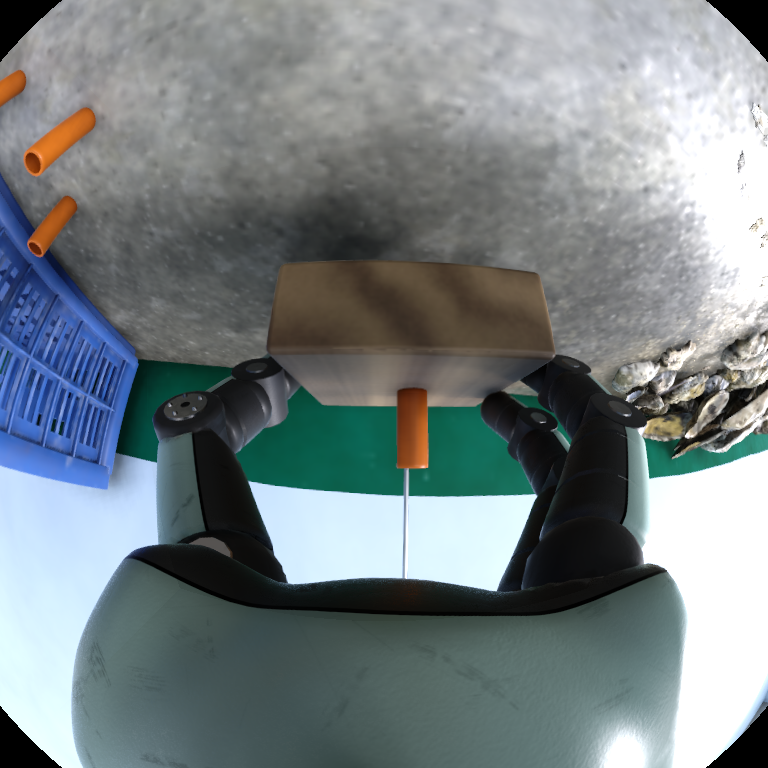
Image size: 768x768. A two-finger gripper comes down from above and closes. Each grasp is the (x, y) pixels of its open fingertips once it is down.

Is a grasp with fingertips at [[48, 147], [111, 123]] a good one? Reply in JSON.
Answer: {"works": true}

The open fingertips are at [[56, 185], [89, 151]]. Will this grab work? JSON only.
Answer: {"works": false, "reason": "finger_hits_object"}

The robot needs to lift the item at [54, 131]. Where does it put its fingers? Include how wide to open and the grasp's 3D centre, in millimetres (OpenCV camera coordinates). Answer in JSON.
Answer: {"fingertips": [[61, 100], [88, 155]], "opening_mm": 38, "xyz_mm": [-147, -122, 47]}

